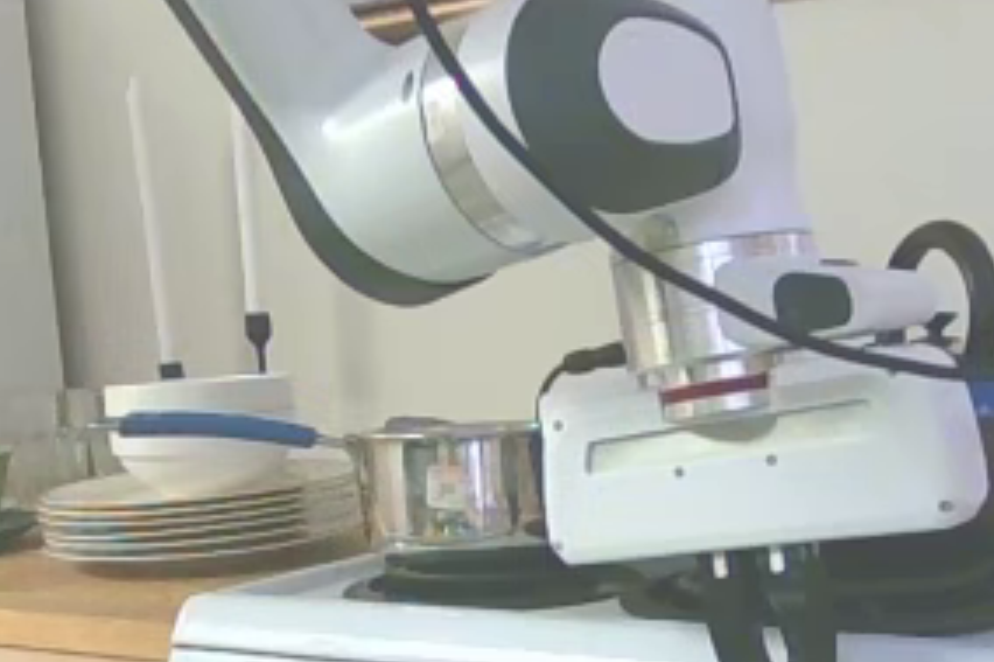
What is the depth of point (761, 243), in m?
0.546
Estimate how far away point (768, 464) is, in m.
0.564
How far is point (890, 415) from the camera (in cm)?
53.1
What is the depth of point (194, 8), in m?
0.512
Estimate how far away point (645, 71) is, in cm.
48.2
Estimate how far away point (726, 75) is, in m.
0.513
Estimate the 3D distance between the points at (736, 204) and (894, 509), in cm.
13.4
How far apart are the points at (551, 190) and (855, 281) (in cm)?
12.2
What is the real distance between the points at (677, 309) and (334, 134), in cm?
14.8
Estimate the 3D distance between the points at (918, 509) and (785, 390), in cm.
7.1
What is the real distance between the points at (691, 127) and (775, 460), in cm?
14.0
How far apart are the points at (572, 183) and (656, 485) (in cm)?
16.2
